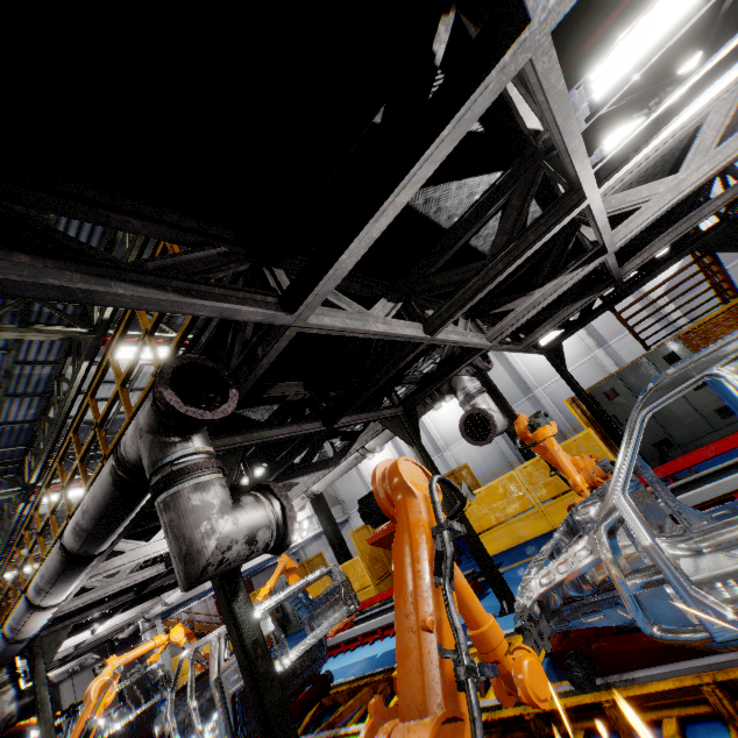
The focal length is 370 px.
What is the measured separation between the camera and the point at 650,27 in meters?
2.59

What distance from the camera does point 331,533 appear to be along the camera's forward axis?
1402cm

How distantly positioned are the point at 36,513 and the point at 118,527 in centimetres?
538

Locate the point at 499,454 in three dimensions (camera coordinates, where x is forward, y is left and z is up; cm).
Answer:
(2545, -896, -585)

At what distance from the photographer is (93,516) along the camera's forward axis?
359 cm

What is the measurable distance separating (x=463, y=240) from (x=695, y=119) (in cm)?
317

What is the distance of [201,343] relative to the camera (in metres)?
3.41

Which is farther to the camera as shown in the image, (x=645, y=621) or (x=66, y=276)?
(x=645, y=621)

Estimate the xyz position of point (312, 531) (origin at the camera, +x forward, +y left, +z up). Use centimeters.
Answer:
(3006, 453, -1309)

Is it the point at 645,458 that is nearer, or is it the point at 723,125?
the point at 723,125

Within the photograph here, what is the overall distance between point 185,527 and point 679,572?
316 cm

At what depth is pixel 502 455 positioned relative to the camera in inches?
998

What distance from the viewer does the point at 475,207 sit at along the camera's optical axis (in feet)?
12.7

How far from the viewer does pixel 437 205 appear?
11.8ft

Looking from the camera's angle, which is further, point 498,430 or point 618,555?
point 498,430

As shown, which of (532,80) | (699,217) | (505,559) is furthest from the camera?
(505,559)

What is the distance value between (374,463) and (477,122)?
3066 cm

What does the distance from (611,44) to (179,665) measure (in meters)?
9.65

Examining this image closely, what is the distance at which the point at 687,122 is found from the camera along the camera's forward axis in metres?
4.38

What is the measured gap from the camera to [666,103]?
2913 millimetres

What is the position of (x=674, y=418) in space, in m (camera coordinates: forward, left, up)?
(8.20, -6.73, -1.09)

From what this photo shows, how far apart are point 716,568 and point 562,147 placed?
3622mm

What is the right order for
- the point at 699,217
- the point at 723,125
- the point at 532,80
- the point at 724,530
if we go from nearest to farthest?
the point at 532,80, the point at 724,530, the point at 723,125, the point at 699,217
